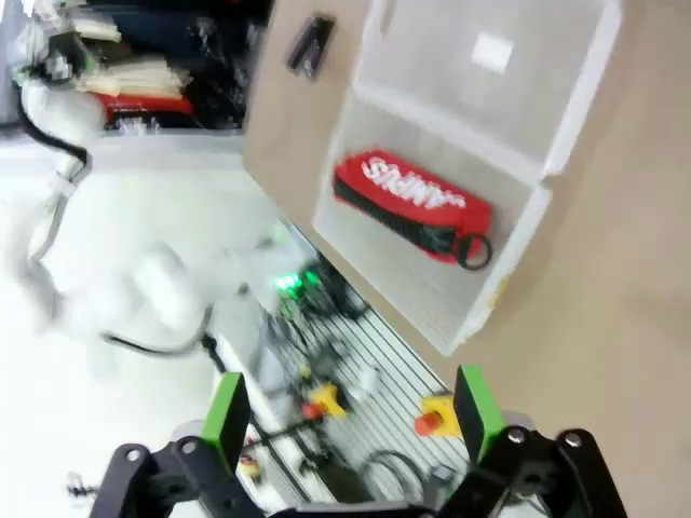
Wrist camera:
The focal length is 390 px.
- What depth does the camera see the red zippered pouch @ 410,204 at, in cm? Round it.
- About 45 centimetres
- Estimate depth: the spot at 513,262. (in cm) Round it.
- About 39 centimetres
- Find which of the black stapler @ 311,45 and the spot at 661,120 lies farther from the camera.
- The black stapler @ 311,45
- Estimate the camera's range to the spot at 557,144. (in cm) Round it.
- About 29 centimetres
